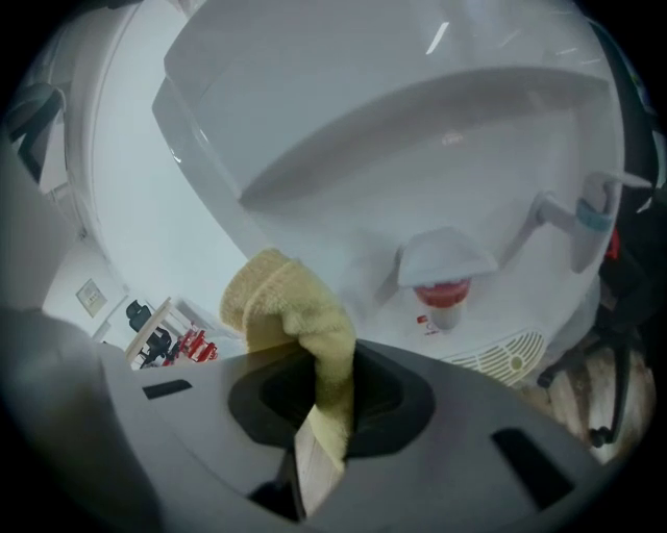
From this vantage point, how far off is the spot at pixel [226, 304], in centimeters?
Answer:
8.6 cm.
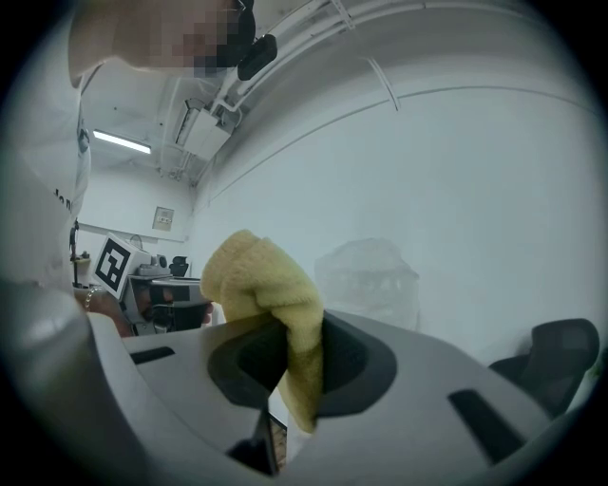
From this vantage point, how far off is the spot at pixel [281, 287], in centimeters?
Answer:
8.4 cm.
